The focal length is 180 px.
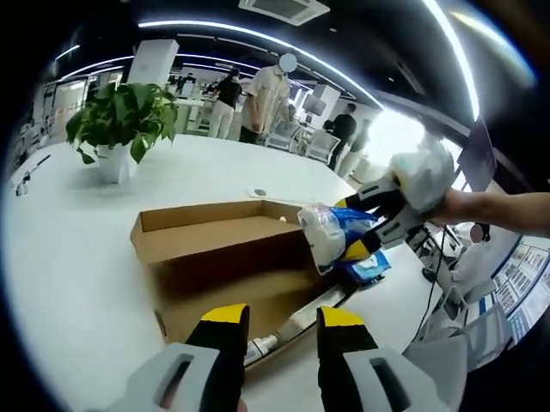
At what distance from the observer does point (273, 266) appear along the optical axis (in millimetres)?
358

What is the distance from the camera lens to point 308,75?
13.961ft

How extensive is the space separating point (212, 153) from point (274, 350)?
0.766 meters

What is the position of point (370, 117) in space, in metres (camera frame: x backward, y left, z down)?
(-4.034, -2.463, -2.981)

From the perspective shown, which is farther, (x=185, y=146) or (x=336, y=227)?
(x=185, y=146)

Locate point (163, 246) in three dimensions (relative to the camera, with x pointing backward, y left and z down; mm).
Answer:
(-220, 174, 35)

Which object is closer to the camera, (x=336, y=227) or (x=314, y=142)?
(x=336, y=227)

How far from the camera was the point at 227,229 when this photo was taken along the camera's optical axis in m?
0.319

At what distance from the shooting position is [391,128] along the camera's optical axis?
367.0cm

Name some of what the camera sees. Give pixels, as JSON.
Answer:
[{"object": "potted plant", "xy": [116, 124]}, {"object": "white table", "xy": [69, 249]}]

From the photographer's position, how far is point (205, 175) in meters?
0.547

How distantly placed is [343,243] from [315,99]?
11.961 ft

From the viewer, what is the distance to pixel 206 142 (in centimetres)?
79.2

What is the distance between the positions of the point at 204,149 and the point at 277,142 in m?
2.096

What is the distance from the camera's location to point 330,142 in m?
2.667

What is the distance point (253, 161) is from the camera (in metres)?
0.784

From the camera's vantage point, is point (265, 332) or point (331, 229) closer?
point (331, 229)

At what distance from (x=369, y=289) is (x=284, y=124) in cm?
255.7
